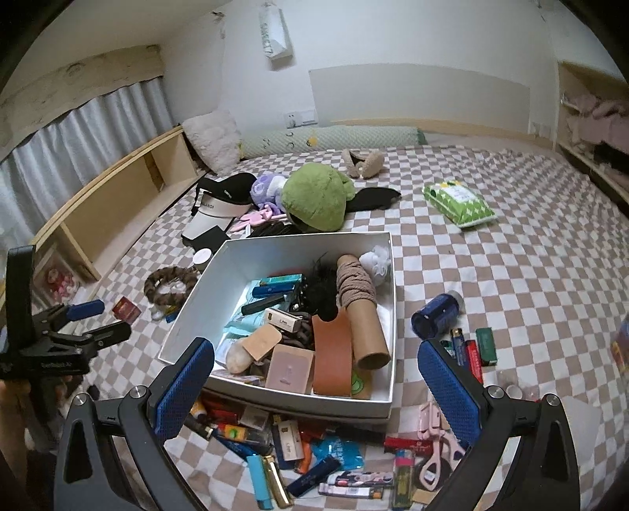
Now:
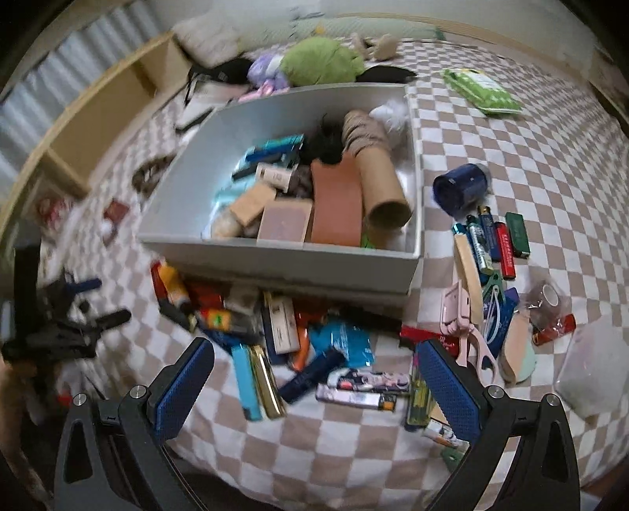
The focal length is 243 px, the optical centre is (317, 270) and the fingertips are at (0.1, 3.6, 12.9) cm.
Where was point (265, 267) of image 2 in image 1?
[276, 402]
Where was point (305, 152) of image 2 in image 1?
[304, 295]
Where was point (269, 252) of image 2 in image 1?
[279, 394]
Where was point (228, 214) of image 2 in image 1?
[241, 348]
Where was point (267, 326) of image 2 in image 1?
[276, 440]
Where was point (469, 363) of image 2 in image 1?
[442, 458]
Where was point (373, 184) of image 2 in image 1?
[361, 336]
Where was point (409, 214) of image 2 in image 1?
[389, 357]
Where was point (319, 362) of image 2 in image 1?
[320, 467]
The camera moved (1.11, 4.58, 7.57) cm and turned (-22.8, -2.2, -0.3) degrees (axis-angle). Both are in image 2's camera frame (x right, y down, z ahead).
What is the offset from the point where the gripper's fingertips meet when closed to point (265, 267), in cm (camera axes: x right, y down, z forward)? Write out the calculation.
In image 1: (276, 402)
Lens distortion: too large to triangulate
Estimated depth ≈ 21.6 cm
Right of the camera = (x - centre x) · depth / focal length = (265 - 317) · 21.6 / 243 = -4.6 cm
Down from the camera = (y - centre y) · depth / focal length = (267 - 270) · 21.6 / 243 = -0.3 cm
Offset = (right, down, depth) - fingertips = (-4.6, -0.3, 21.6) - (0.1, 3.6, 12.9) = (-4.7, -3.9, 8.7) cm
Between the fingers? no
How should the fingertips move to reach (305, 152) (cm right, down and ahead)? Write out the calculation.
In image 1: (304, 295)
Lens distortion: too large to triangulate
Estimated depth ≈ 29.6 cm
Right of the camera ≈ -1.6 cm
Down from the camera ≈ -15.6 cm
Offset = (right, down, depth) - fingertips = (-1.6, -15.6, 29.6) - (0.1, 3.6, 12.9) = (-1.7, -19.2, 16.7) cm
Between the fingers? no
